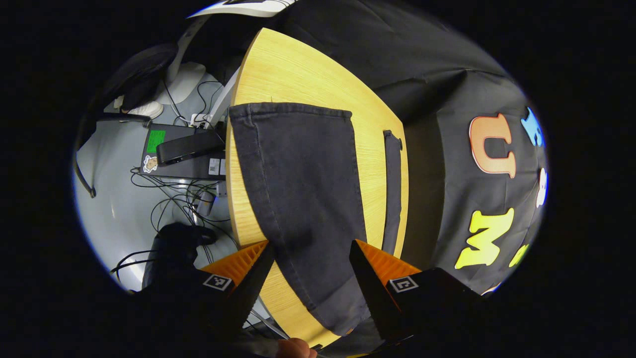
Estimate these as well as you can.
### Checking: how far is the wooden table at pixel (297, 74) from the point at (372, 242)? In cm, please.
38.8

### Which one is deeper in the image, the point at (372, 242) or the wooden table at pixel (297, 74)?
point at (372, 242)

### Find out if the jeans at pixel (297, 184) is farther than 9 centimetres from the camera
Yes

